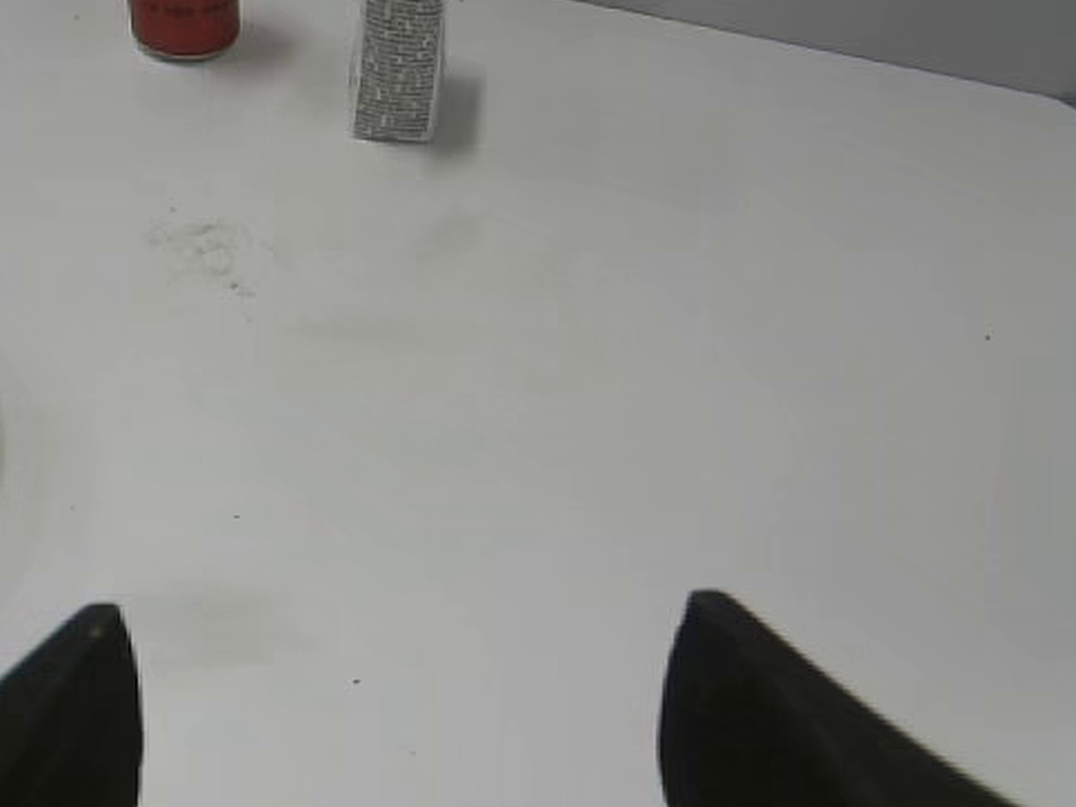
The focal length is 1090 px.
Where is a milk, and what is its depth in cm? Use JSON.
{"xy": [399, 61], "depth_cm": 51.9}
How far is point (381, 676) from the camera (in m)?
0.364
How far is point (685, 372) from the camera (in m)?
0.455
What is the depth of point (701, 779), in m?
0.109
